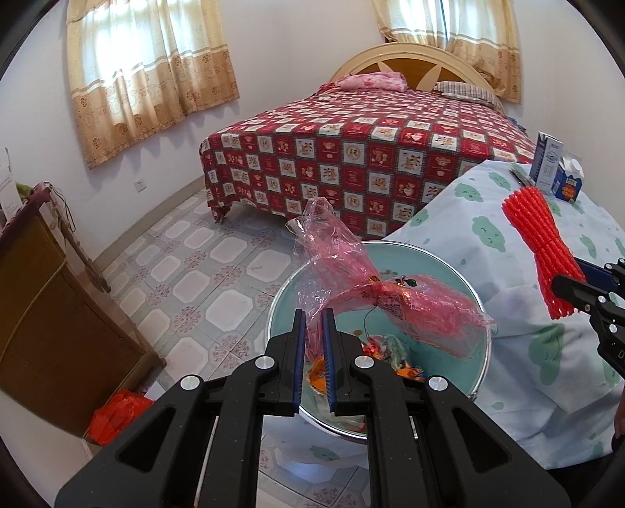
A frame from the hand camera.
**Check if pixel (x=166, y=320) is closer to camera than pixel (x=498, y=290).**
nope

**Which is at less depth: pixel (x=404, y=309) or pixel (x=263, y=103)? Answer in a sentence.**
Pixel (x=404, y=309) sits closer.

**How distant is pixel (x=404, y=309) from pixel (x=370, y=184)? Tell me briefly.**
Best guess: 29.5 in.

